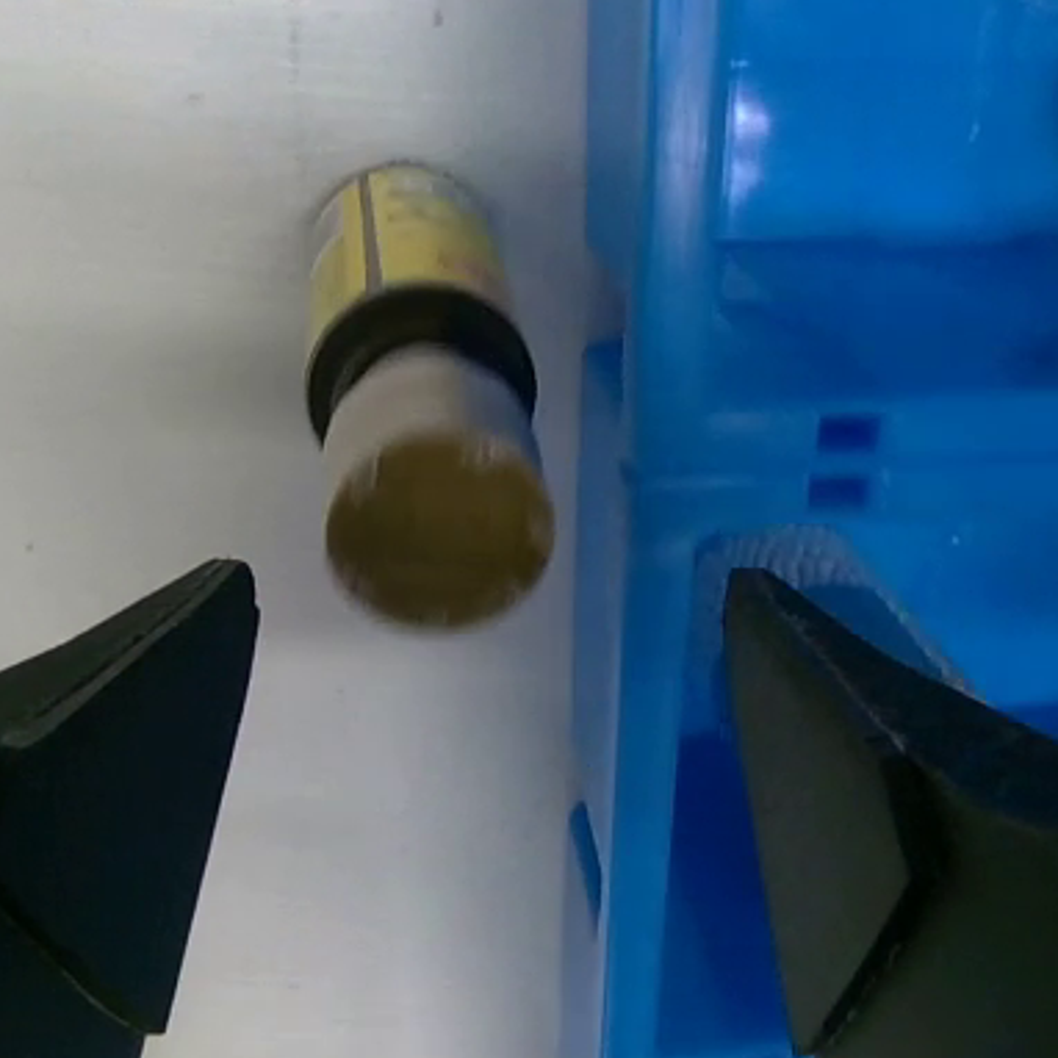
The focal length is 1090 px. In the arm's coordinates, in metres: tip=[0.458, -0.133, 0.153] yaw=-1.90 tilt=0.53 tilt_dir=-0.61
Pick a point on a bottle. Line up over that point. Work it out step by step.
Bottle: pixel (419, 416)
Going straight down, the gripper lands at: (483, 589)
Gap right in the image ≈ -0.007 m
Gap up in the image ≈ 0.028 m
Image right, in the arm's axes = (cos(yaw), sin(yaw)) = (cos(-1.90), sin(-1.90)) = (-0.323, -0.946)
Image up, in the arm's axes = (-sin(yaw), cos(yaw)) = (0.946, -0.323)
Move = gap right * image right + gap up * image up = -0.007 * (-0.323, -0.946) + 0.028 * (0.946, -0.323) = (0.029, -0.002) m
Goal = tip + move = (0.458, -0.133) + (0.029, -0.002) = (0.487, -0.135) m
Distance to move = sqrt(0.029^2 + (-0.002)^2) = 0.029 m
Lined up before the move (within 0.02 m)? 0.029 >= 0.02, so no
